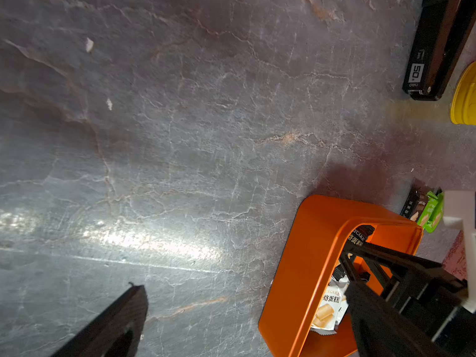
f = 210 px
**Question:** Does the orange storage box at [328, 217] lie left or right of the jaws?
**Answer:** Right

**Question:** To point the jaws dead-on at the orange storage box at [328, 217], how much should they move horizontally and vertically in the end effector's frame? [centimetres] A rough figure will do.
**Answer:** Right 8 centimetres and down 4 centimetres

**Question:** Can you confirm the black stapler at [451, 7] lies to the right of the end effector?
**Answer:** Yes

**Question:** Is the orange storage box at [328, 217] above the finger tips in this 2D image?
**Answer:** Yes

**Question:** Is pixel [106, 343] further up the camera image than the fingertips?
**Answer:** No

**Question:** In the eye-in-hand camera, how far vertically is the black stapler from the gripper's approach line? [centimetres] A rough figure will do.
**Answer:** Up 14 centimetres

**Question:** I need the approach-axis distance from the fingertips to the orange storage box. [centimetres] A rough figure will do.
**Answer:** 11 centimetres

